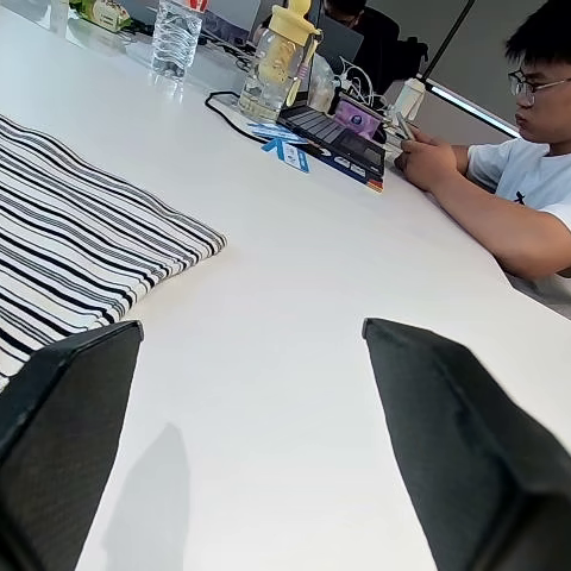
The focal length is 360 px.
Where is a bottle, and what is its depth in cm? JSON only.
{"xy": [179, 23], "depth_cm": 55.1}
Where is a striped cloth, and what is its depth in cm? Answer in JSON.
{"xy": [17, 246], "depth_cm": 20.1}
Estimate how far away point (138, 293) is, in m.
0.209
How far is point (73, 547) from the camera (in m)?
0.067
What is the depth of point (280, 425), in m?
0.185
